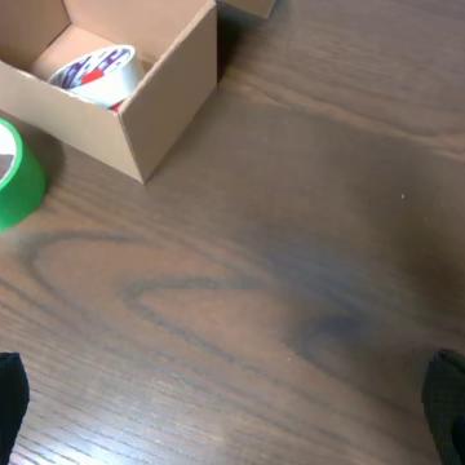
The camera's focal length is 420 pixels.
Is the strip of image to the left of the box @ (x=12, y=39) narrower than the strip to its right? -> yes
Which side of the image has the box @ (x=12, y=39) in it, right or left? -> left
